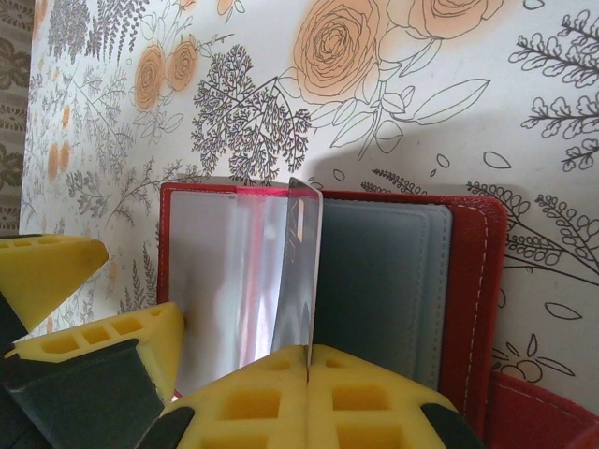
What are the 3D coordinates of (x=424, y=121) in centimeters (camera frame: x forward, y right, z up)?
(10.1, 3.4, 2.9)

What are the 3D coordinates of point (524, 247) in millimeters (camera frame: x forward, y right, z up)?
(84, 51, -5)

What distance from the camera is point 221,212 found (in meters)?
0.154

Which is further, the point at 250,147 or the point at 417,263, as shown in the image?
the point at 250,147

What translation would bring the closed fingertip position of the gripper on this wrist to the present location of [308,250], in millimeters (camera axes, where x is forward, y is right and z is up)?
(0, 0, 29)

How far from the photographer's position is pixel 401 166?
0.106 metres

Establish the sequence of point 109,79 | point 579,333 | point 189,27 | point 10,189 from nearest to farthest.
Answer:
point 579,333
point 189,27
point 109,79
point 10,189

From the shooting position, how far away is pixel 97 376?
122 millimetres

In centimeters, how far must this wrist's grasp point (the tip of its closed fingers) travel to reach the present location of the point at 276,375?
2.1

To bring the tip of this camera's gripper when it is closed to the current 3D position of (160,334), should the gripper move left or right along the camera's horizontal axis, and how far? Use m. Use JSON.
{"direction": "left", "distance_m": 0.058}

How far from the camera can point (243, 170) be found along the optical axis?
155mm

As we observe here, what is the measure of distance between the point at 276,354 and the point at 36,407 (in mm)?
82

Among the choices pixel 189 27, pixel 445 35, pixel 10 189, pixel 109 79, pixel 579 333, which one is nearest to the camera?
pixel 579 333

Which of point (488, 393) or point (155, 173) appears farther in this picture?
point (155, 173)

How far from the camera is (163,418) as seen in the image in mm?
60

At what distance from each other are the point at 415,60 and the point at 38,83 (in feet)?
1.593

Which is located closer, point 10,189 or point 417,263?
point 417,263

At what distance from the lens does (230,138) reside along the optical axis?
0.163 meters

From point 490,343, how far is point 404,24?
91 mm

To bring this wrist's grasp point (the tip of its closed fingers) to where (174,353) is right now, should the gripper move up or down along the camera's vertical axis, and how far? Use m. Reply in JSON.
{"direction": "down", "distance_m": 0.020}

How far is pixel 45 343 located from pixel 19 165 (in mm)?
525

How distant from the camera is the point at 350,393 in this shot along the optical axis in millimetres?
71

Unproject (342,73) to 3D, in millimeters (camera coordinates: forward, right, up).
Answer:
(122, 13, 50)

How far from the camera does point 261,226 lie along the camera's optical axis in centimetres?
13.7

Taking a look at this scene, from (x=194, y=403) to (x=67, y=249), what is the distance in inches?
7.67

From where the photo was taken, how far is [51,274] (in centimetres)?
21.3
